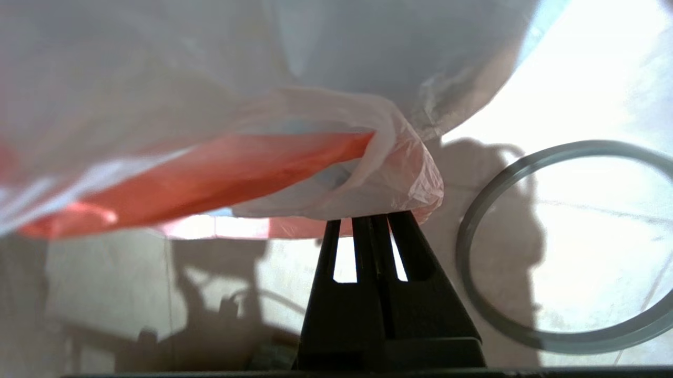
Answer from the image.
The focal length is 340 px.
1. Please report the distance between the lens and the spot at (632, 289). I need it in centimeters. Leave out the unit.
37.7
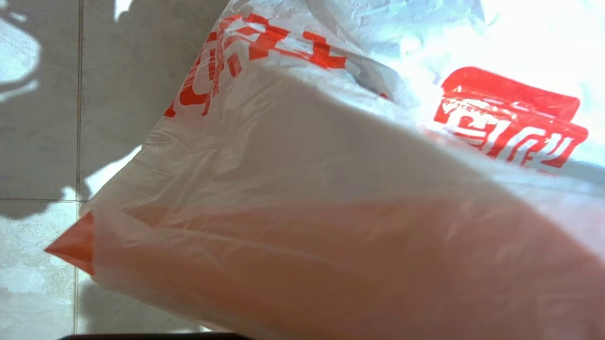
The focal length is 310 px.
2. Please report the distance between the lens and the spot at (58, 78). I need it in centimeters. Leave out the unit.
27.7
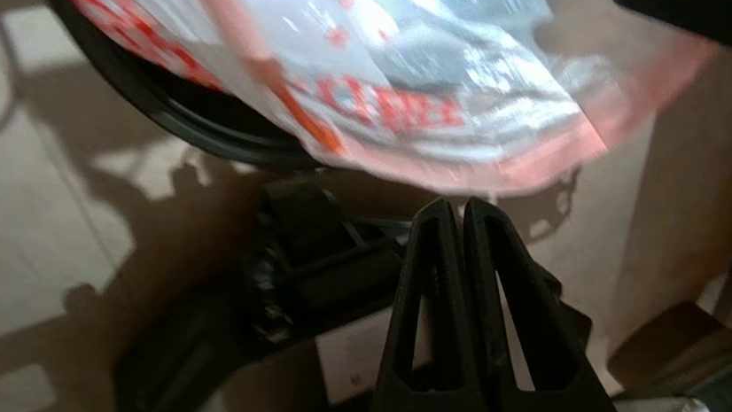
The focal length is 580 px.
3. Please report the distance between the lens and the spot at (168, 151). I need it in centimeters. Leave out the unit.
59.7
